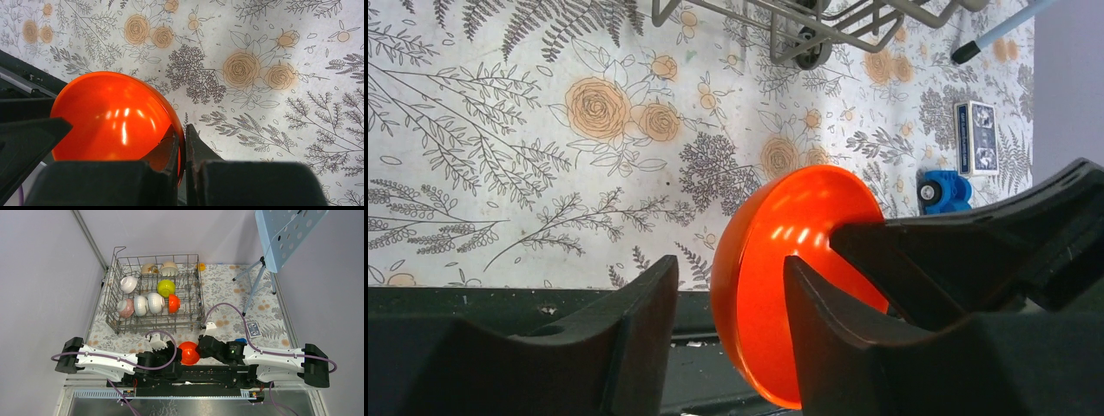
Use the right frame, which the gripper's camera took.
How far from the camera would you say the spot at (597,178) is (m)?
From the viewpoint of this photo, the spot at (597,178) is 0.234 m away.
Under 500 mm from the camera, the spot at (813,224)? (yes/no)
Yes
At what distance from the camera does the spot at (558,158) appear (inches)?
The camera sees the spot at (558,158) at a depth of 8.8 in.
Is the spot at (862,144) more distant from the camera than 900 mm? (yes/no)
No
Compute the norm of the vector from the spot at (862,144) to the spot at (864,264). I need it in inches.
Between the spot at (862,144) and the spot at (864,264), the distance is 7.6 in.
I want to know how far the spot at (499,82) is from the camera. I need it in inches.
The spot at (499,82) sits 8.2 in from the camera.
